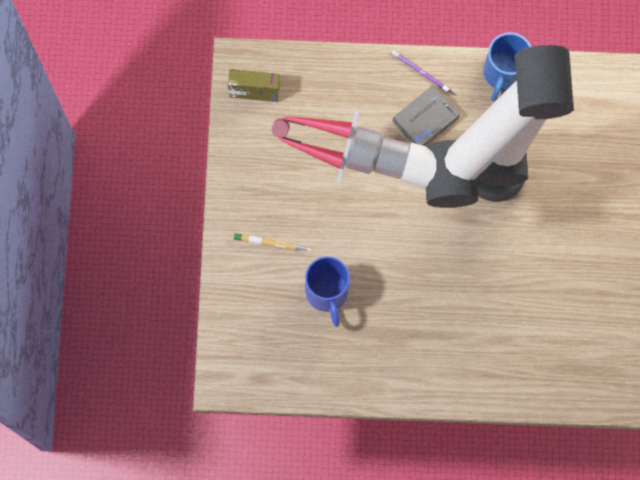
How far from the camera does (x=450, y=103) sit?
2.886m

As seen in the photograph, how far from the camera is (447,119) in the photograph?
2852 millimetres

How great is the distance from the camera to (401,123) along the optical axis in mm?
2850

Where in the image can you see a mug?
(503, 62)

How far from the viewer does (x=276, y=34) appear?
142.04 inches

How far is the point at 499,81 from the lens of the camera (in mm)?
2814

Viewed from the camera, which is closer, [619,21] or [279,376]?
[279,376]

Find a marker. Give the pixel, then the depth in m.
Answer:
(268,242), 2.817 m

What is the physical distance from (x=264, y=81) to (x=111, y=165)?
808mm

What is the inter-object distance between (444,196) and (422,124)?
361 millimetres

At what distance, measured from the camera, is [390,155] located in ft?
8.291

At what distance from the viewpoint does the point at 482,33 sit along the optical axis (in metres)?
3.611

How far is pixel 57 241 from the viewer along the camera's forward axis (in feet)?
11.070

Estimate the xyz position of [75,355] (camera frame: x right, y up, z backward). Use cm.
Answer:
(-49.8, -23.5, -344.7)

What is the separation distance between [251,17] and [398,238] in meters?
0.958

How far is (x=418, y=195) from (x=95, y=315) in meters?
0.908

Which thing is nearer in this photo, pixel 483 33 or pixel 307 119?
pixel 307 119

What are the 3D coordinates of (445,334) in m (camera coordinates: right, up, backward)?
(0.207, -0.156, -2.794)
